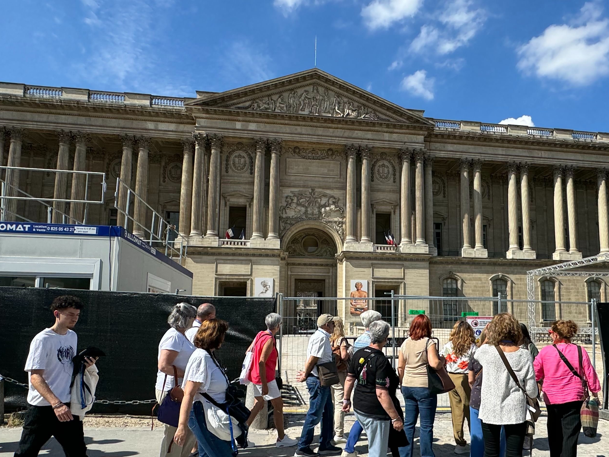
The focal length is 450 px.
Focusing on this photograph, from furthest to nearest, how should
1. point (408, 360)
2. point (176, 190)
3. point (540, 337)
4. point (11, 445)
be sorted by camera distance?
point (176, 190) → point (540, 337) → point (11, 445) → point (408, 360)

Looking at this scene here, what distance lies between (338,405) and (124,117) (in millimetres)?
32192

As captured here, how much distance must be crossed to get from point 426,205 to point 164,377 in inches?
1260

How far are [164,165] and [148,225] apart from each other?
15.9 feet

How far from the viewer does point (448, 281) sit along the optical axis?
111ft

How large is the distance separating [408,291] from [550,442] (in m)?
27.3

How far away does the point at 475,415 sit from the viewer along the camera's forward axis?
4883mm

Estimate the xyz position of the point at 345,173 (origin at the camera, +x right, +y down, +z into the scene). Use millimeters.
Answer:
(3255, -4108, 35063)

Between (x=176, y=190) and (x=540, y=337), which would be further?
(x=176, y=190)

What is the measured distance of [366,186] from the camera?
112 ft

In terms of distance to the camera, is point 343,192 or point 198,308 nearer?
point 198,308

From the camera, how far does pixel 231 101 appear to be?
34986mm

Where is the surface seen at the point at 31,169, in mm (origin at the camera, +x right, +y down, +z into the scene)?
(-7126, -1477, 13310)

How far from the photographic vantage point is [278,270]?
32.3 meters

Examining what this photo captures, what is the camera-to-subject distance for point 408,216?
3384cm

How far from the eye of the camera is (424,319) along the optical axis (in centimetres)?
582

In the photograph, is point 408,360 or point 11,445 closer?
point 408,360

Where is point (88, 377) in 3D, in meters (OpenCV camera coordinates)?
(-2.09, 1.48, 4.61)

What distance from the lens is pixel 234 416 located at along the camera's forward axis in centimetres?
398

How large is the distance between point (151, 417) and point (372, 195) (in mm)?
28153

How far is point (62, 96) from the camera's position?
117ft

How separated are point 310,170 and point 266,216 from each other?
16.0 feet

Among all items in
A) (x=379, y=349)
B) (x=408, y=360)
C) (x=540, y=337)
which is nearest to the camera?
(x=379, y=349)
